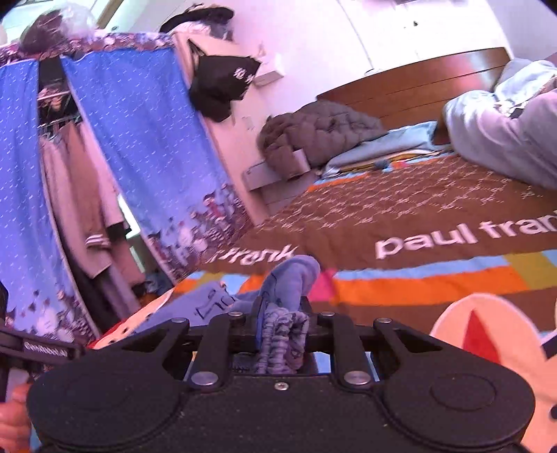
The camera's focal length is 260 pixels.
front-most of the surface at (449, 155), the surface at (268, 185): the surface at (449, 155)
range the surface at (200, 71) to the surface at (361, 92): 101 centimeters
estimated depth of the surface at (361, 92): 145 centimeters
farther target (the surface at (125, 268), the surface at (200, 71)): the surface at (200, 71)
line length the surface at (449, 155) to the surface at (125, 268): 144 centimeters
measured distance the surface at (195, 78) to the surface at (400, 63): 130 centimeters
